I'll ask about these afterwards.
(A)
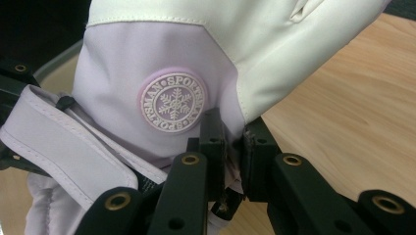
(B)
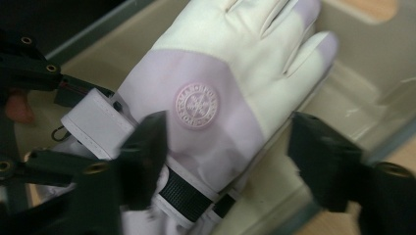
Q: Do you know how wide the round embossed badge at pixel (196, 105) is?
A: 0.027 metres
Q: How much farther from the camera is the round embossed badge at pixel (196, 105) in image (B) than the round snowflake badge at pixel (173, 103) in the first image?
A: 0.049 metres
